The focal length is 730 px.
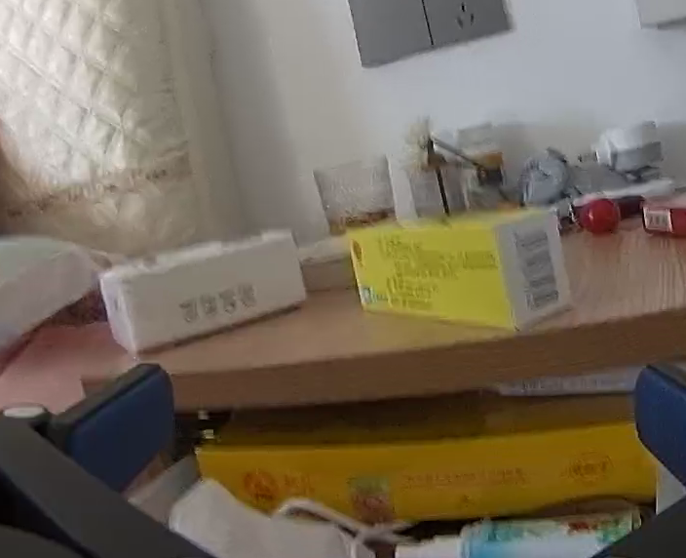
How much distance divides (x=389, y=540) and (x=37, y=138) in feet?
2.22

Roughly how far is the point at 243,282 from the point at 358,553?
21.6 cm

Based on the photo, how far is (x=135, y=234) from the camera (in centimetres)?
80.3

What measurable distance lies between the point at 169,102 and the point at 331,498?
0.54 meters

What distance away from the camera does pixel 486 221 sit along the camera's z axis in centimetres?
35.2

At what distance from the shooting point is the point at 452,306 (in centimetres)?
38.7

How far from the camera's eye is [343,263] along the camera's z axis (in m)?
0.59

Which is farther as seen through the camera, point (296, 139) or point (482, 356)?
point (296, 139)

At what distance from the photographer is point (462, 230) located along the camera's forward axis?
14.13 inches

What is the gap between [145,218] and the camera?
0.80 metres

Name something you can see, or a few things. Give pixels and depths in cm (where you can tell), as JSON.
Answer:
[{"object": "yellow box", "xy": [456, 264], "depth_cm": 37.2}, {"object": "wooden nightstand", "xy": [589, 324], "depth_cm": 32.3}, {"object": "glass", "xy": [354, 191]}, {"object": "white tissue pack", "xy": [202, 298], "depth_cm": 50.6}, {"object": "yellow carton", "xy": [428, 465], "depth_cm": 39.6}, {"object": "red ball", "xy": [596, 211], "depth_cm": 53.8}]

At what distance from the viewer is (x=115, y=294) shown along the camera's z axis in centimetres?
49.2

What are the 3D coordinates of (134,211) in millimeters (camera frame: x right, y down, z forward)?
(-237, -73, 798)

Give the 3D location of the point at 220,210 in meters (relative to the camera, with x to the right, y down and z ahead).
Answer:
(-0.144, -0.079, 0.844)

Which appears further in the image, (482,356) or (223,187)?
(223,187)

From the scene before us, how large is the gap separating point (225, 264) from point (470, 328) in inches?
8.33

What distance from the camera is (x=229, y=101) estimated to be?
2.907 feet
